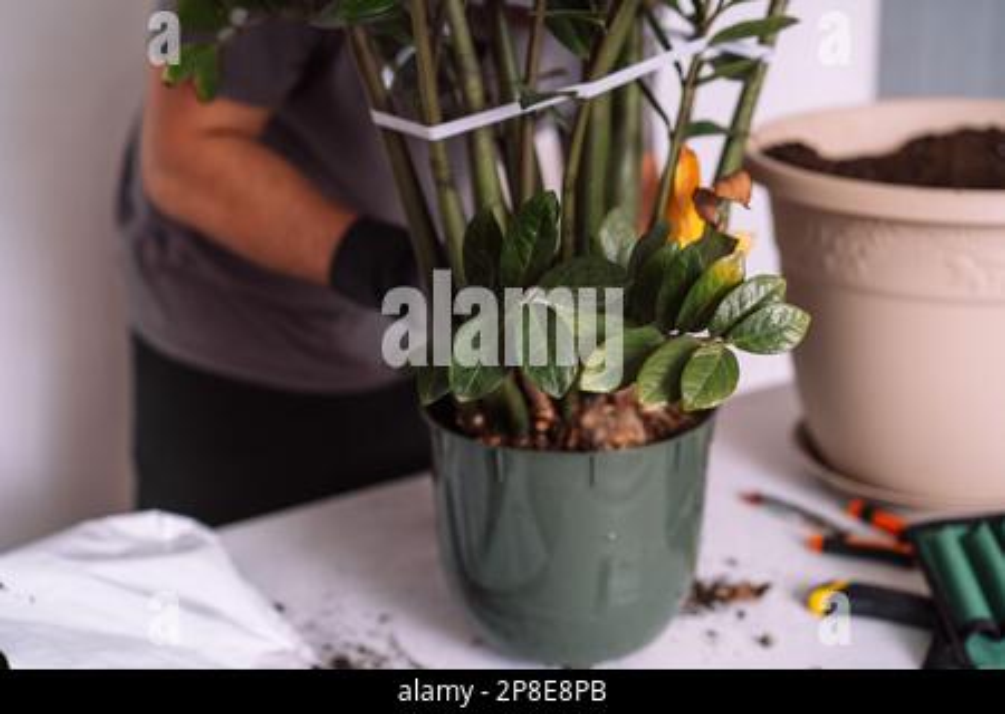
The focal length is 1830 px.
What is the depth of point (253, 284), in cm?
186.2
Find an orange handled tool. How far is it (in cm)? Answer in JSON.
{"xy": [876, 516], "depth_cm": 150.1}
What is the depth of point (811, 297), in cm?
147.7
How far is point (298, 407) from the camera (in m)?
1.919
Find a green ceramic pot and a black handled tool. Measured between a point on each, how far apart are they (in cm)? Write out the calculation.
Green ceramic pot: at (570, 541), depth ~ 127.3 cm
Black handled tool: at (863, 547), depth ~ 145.3 cm
Offset in the image plane ~ 24.1 cm
Depth offset = 145.3 - 127.3 = 18.0 cm
Total distance = sqrt(offset in the image plane**2 + depth offset**2) = sqrt(24.1**2 + 18.0**2) = 30.1 cm
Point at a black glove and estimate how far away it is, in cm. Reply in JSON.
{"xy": [371, 262], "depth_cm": 153.5}
